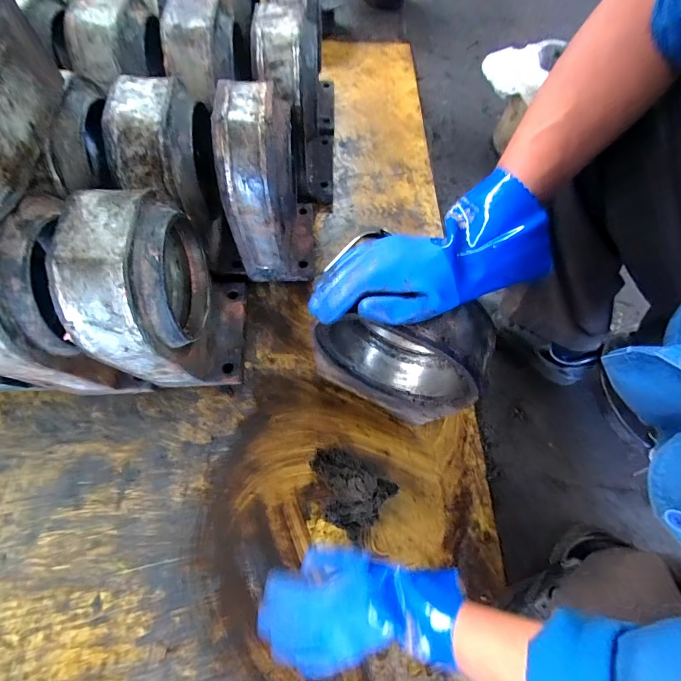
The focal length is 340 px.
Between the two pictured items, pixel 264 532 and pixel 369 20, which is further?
pixel 369 20

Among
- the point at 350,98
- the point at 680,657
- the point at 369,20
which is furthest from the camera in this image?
the point at 369,20

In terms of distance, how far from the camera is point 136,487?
55.8 centimetres

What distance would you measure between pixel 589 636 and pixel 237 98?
725 mm

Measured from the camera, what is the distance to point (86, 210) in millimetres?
388

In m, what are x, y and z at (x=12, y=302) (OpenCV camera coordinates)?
(-0.364, -0.042, 0.378)

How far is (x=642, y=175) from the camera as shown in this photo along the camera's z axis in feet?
1.297

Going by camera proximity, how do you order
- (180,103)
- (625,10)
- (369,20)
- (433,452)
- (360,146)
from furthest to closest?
(369,20), (360,146), (433,452), (180,103), (625,10)

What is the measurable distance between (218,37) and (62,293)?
1.774ft

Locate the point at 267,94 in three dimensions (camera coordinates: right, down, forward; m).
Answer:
(-0.108, -0.362, 0.503)

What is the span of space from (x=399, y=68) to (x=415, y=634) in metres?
1.524

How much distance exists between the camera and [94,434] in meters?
0.585

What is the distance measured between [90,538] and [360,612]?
1.408 ft

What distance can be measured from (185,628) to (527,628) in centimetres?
45.7

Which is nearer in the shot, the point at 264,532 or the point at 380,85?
the point at 264,532

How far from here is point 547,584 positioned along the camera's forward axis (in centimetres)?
48.4

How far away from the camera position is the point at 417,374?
0.525 meters

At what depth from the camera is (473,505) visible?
57.6 cm

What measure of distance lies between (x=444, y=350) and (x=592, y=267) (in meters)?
0.294

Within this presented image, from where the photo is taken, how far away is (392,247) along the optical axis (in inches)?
13.49

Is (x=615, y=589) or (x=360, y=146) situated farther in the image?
(x=360, y=146)

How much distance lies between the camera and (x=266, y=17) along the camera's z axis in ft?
2.005

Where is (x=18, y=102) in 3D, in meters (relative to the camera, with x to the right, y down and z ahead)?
(-0.365, -0.270, 0.386)
